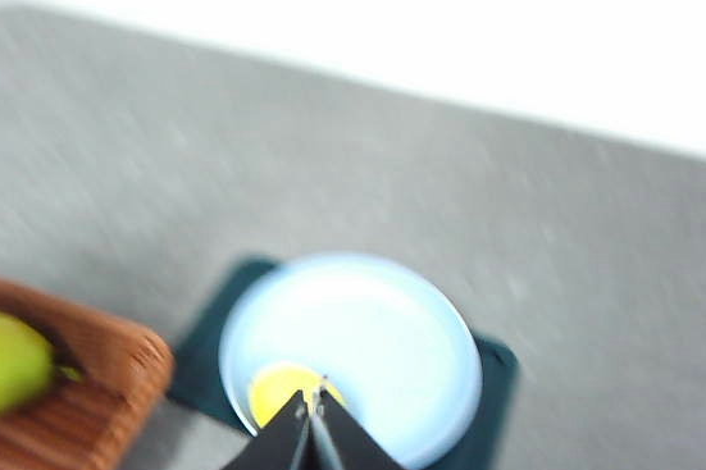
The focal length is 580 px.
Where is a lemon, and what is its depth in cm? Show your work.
Pixel: (277, 383)
Edges: (249, 400), (328, 380)
Apparent span = sqrt((328 - 249)^2 + (400 - 380)^2) = 81 px
True span: about 6.0 cm
Depth = focal length * true span / apparent span = 580 * 6.0 / 81 = 43.0 cm
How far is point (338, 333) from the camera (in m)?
0.49
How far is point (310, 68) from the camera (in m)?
0.78
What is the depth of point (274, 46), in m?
0.79
